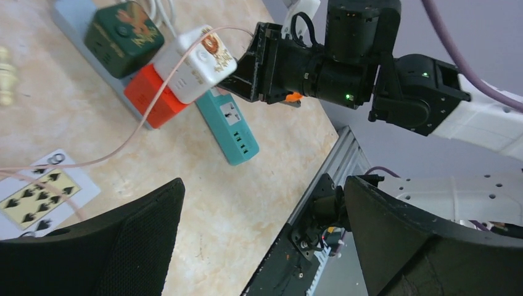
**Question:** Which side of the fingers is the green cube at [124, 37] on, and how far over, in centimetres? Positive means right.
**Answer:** -14.8

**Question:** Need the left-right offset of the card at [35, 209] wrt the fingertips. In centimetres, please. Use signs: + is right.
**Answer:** -22.5

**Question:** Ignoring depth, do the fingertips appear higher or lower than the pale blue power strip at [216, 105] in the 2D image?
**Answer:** lower

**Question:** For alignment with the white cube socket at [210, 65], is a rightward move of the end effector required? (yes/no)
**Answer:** no

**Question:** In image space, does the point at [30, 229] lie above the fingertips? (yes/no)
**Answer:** no

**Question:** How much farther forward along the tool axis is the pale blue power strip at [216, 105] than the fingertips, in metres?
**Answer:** 0.233

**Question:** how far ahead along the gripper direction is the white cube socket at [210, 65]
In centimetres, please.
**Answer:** 15.5

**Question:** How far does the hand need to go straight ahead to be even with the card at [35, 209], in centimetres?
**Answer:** 3.8

